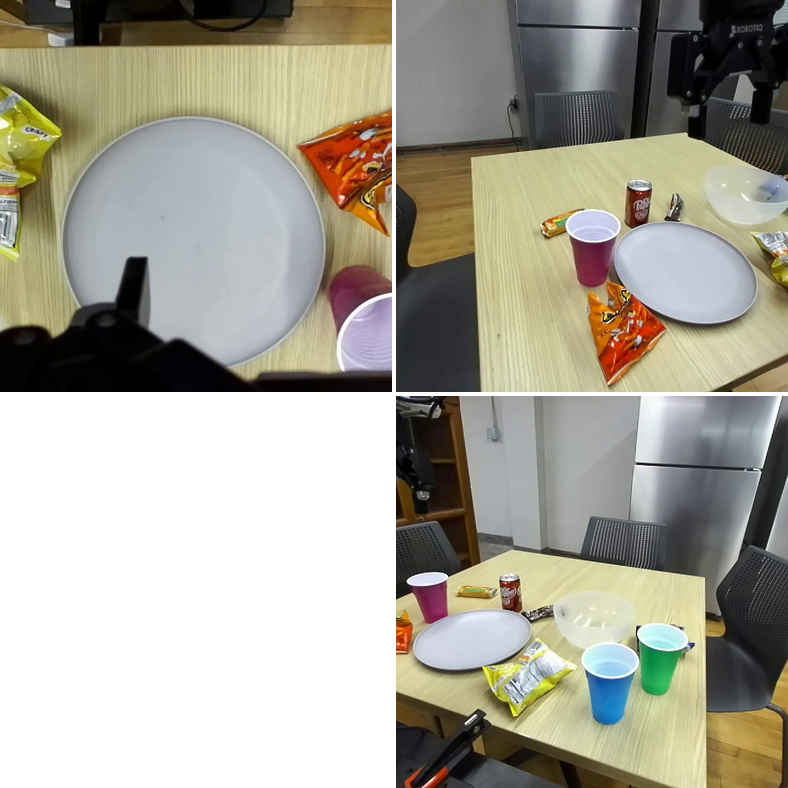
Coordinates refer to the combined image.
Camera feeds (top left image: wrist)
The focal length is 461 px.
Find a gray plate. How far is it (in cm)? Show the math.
Pixel: (192, 213)
Endpoints: (75, 182), (321, 281)
Size in pixels = √((321 - 75)² + (281 - 182)²) = 265 px
Physical size ≈ 26.4 cm
Depth = focal length × physical size / size in pixels = 461 × 26.4 / 265 = 45.9 cm
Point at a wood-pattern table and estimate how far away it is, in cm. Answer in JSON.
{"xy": [189, 80], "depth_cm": 44.3}
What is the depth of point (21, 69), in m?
0.45
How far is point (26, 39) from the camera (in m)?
1.14
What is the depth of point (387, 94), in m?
0.43
